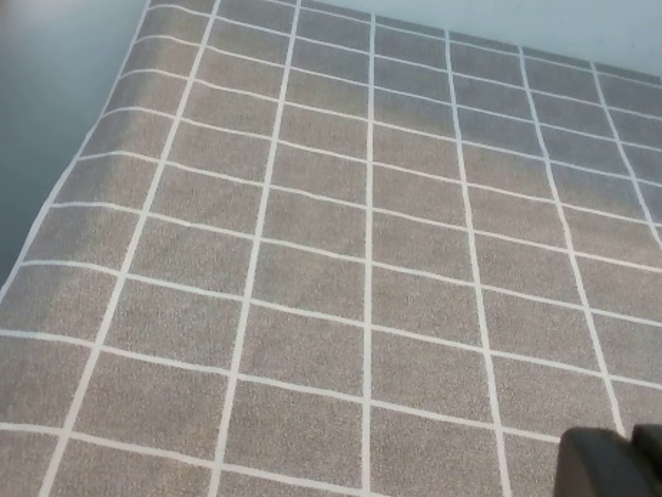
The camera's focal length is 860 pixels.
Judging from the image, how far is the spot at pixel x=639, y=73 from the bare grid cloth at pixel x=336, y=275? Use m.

~0.347 metres

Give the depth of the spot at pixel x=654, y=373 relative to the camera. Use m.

~0.367 metres

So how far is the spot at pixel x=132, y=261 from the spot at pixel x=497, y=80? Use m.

~0.301 metres

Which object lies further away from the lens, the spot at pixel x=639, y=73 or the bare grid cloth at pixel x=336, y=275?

the spot at pixel x=639, y=73

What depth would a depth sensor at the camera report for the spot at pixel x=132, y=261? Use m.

~0.341 metres

